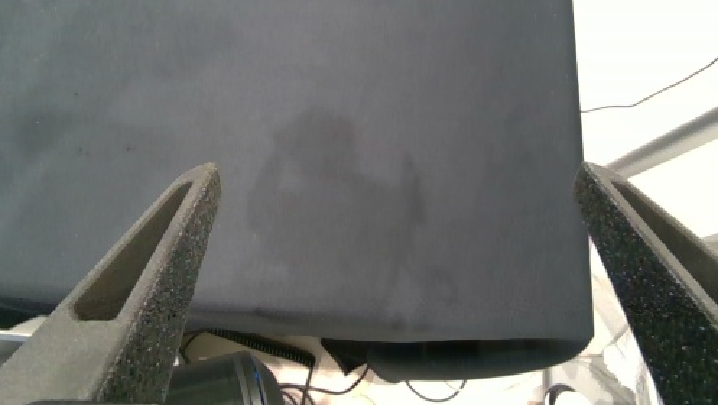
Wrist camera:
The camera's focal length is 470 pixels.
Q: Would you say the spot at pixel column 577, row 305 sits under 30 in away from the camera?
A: yes
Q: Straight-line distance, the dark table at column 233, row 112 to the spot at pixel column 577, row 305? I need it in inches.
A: Somewhere around 12.4 in.
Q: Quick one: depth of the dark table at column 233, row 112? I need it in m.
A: Looks like 0.366 m.
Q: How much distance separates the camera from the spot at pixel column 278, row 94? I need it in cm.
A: 37.7 cm from the camera.
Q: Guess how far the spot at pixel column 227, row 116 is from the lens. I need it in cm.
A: 36.4 cm from the camera.
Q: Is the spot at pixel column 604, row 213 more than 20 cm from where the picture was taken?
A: no
